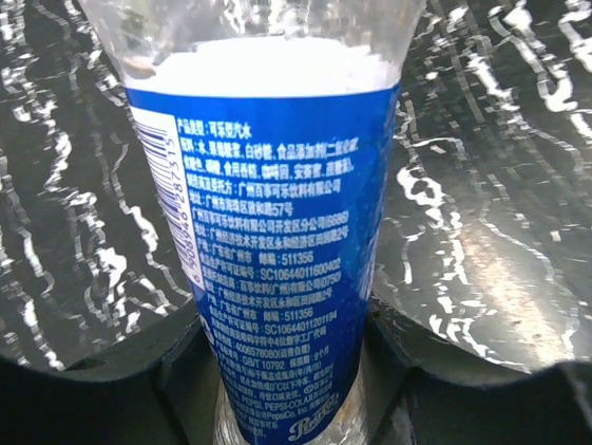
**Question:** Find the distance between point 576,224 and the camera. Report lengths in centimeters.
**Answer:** The depth is 31.8 centimeters.

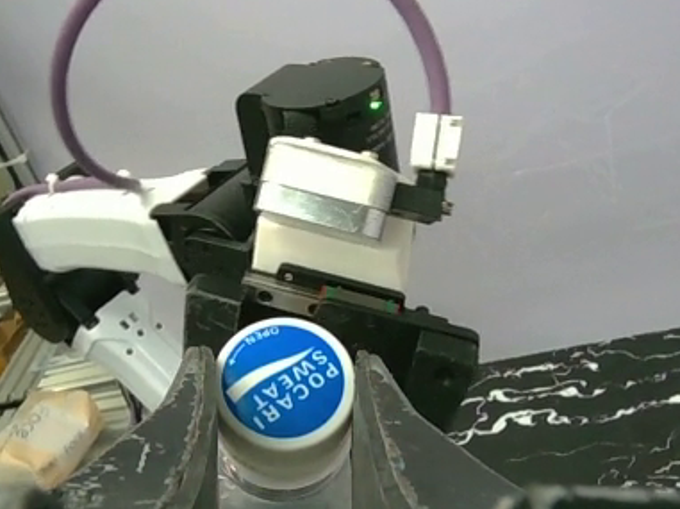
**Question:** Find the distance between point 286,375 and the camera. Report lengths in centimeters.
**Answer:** The depth is 13.6 centimeters.

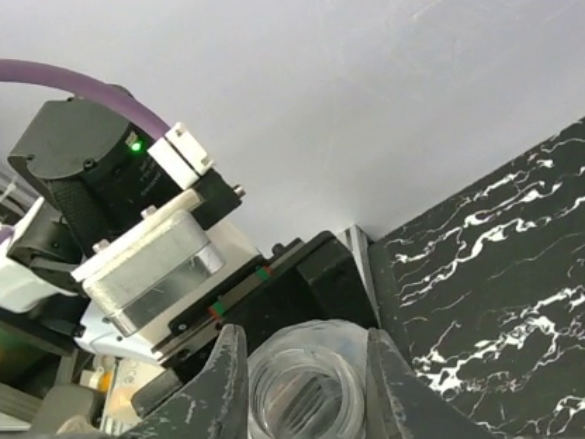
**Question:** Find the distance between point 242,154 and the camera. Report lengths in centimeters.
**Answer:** The depth is 74.6 centimeters.

